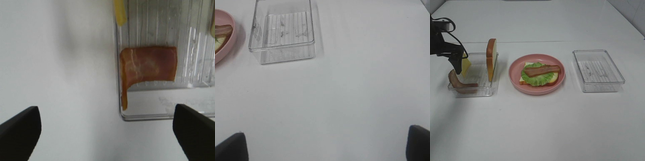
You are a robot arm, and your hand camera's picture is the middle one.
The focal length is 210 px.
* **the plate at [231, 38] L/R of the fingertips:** left
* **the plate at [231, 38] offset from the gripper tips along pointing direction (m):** 0.37
